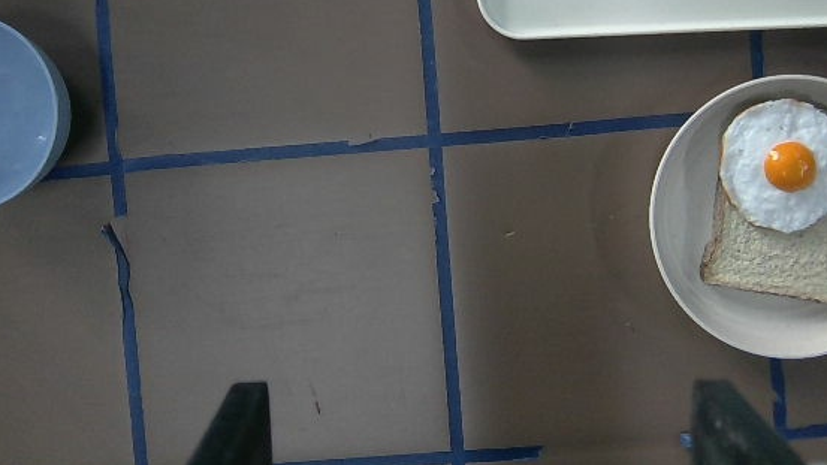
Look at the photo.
Forward gap along the approach axis between gripper tips and the fried egg at [784, 163]?

31.9 centimetres

Is the bread at [814, 263] less than 100 centimetres away from the gripper tips or not? Answer yes or no.

yes

How big is the sideways gap from the hand to the fried egg at [784, 163], and which way?

right 23.3 centimetres

From the gripper's perspective, how far above or below its aim is the fried egg at [784, 163]?

up 1.3 centimetres

